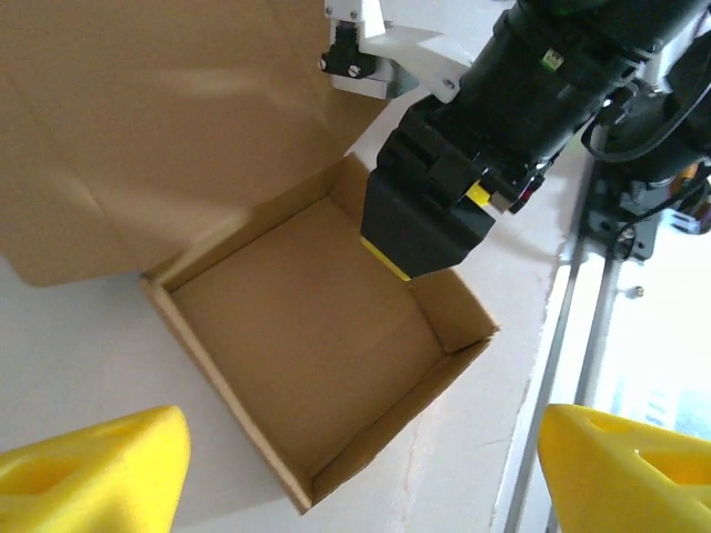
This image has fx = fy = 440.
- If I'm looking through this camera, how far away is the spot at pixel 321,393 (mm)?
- Maybe 286mm.
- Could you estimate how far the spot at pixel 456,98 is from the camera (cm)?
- That's 19.2cm.
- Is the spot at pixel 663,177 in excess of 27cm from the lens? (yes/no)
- yes
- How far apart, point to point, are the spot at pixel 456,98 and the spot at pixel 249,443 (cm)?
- Straight line: 22.8cm.
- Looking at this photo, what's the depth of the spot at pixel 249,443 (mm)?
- 269mm from the camera.
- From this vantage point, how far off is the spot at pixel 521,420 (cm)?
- The spot at pixel 521,420 sits about 31.5cm away.
